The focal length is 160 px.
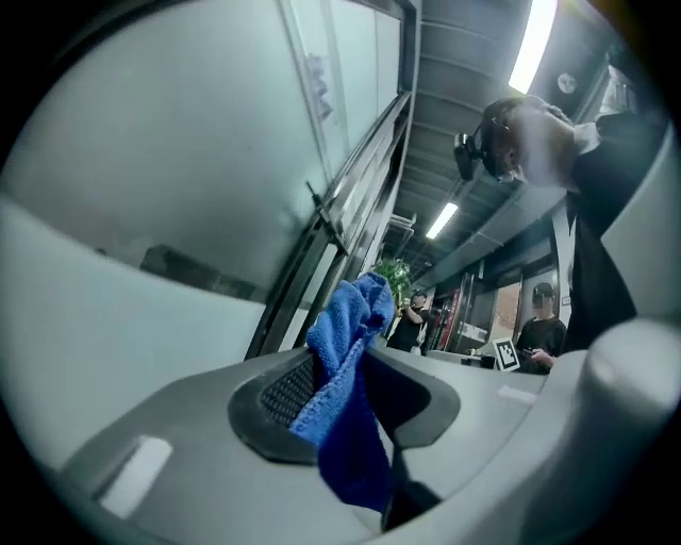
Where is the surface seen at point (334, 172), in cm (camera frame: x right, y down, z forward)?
(-1.9, -36.5, 54.9)

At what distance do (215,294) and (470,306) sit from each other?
13.630ft

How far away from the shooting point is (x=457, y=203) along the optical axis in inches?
91.62

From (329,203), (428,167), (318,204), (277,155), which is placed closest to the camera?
(277,155)

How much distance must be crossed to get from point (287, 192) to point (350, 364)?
41.1 centimetres

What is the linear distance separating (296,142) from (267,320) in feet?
1.63

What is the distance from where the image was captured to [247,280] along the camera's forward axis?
35.8 centimetres

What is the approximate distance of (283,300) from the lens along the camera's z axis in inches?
17.44

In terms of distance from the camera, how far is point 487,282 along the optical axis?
2770 millimetres

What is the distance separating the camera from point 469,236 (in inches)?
108.65

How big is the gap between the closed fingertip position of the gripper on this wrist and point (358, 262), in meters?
1.33

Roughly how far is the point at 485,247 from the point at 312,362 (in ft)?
12.83

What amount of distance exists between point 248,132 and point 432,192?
323.3 centimetres

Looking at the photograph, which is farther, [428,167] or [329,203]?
[428,167]

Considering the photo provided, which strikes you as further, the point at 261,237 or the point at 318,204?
the point at 318,204

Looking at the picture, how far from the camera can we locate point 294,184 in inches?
15.26

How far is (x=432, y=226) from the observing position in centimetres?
310.4

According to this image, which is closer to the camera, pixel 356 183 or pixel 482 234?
pixel 356 183

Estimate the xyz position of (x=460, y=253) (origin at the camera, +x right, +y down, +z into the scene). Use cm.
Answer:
(277.8, -37.0, 319.1)

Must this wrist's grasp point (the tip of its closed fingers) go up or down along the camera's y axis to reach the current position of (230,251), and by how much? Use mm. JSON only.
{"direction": "up", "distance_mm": 90}

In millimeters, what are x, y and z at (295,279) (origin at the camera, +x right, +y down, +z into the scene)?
(-128, 28, 453)

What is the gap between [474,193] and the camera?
210.4 cm

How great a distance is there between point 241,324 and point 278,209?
0.32 metres

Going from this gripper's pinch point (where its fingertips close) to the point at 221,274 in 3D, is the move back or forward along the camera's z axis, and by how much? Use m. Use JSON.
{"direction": "forward", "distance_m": 0.172}

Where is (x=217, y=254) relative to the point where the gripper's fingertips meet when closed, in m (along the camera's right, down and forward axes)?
(-0.237, -0.082, 0.149)

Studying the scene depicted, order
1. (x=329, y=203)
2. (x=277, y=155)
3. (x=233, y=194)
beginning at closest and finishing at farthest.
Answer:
(x=233, y=194) → (x=277, y=155) → (x=329, y=203)

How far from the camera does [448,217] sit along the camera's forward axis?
103.70 inches
